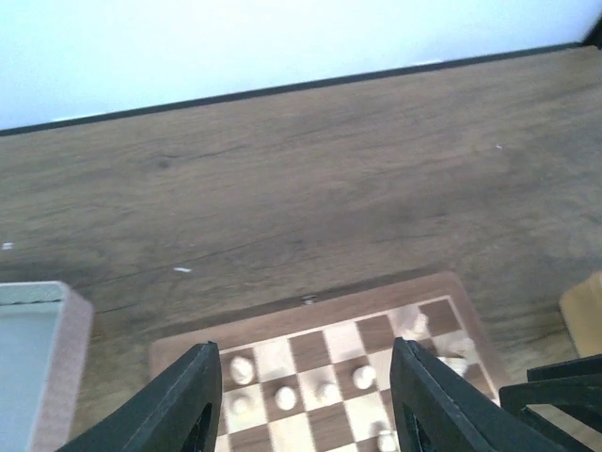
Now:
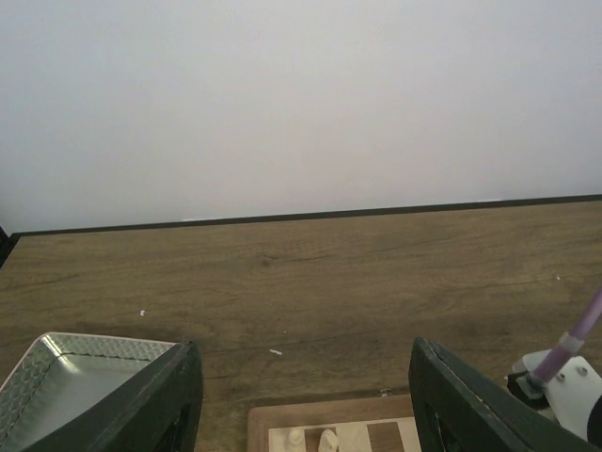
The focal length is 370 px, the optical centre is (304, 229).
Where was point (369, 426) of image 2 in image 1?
[291, 339]
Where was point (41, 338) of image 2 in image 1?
out of view
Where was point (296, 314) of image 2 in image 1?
[205, 222]
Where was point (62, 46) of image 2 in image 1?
out of view
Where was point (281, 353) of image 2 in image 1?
[189, 270]
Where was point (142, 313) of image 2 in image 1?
[7, 246]
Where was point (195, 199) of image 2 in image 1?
[58, 90]
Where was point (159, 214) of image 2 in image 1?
[15, 115]
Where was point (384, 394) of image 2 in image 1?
[309, 301]
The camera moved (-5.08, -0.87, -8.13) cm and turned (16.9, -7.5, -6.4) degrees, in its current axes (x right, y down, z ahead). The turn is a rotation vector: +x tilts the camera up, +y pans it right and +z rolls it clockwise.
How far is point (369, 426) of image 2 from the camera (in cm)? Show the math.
Same point in image 1: (291, 339)
Lens distortion: small
Without the rotation = (291, 339) rotated by (-16.9, 7.5, 6.4) degrees = (321, 474)
Shift in x = 321 - 369 = -48 px
Pixels from centre = 321 - 304 = 17 px
Depth = (focal length · move right - pixels from centre · move ahead) / shift = (370 · (-5.08) - 17 · (-8.13)) / (-48) = (-1879.6 - (-138.21)) / (-48) = -1741.39 / (-48) = 36.3 cm
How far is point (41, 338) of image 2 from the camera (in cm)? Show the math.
Same point in image 1: out of view, so can't triangulate
Depth ≈ 39.0 cm
